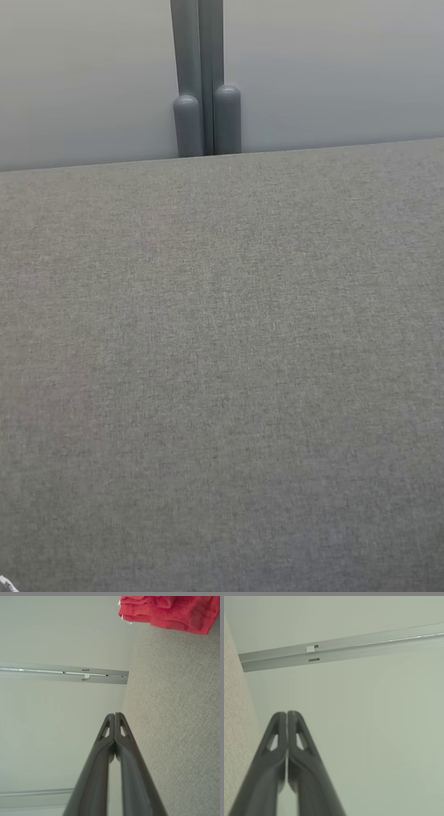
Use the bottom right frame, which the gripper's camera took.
Which is nearer to the camera, would you say: the spot at pixel (344, 668) or the spot at pixel (362, 774)? The spot at pixel (344, 668) sits closer.
From this vantage point, how far off is the spot at pixel (245, 747) (centimeters)? Roughly 37.4 cm.
What is the distance between the spot at pixel (361, 725) and the spot at pixel (362, 774), measured point to point (centimeters)? 25.8 cm or so.
Could you check which is nearer to the camera, the spot at pixel (361, 725) or the spot at pixel (420, 800)? the spot at pixel (361, 725)
What's the distance to the spot at pixel (416, 718) from the camera position (centimeters)? That's 93.7 cm.
How far does the spot at pixel (374, 748) lie from the point of view of this shot (centimeters)? About 100.1 cm.
